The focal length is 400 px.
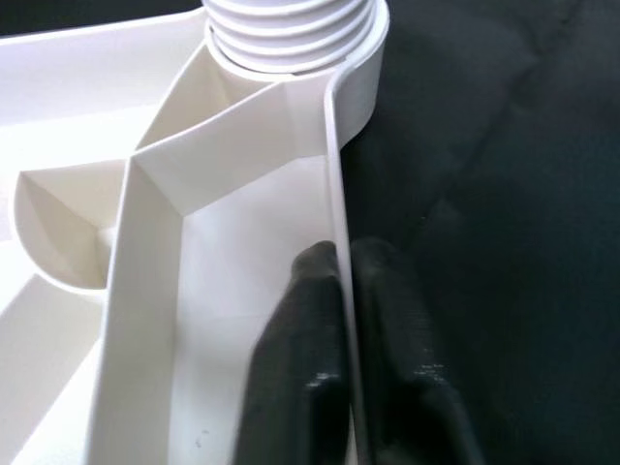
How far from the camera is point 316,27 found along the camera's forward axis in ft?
0.362

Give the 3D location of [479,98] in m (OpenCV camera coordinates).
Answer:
(0.069, -0.055, 0.163)

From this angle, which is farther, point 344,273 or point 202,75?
point 202,75

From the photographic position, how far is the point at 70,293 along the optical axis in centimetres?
12.7

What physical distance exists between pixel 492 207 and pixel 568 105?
6.0 centimetres

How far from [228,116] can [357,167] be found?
5.2cm

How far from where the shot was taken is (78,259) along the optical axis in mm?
145

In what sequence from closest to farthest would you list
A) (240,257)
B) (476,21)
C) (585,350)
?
(585,350) < (240,257) < (476,21)

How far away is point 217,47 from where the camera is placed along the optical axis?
0.138 metres

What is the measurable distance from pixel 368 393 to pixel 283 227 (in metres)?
0.089

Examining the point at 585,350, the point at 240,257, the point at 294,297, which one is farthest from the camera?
the point at 240,257

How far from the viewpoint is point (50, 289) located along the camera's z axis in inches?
4.89

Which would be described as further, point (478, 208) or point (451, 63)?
point (451, 63)

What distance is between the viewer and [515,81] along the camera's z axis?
0.164m

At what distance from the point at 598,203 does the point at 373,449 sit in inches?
4.79

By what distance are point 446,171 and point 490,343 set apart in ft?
0.211

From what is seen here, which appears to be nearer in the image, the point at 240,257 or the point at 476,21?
the point at 240,257

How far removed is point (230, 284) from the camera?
0.460ft

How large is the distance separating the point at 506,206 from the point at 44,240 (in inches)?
6.31

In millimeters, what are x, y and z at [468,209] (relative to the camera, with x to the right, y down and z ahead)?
(55, -8, 140)

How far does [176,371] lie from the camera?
12.9cm

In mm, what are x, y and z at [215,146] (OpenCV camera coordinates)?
(-34, -30, 139)

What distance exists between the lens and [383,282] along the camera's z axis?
0.069 metres
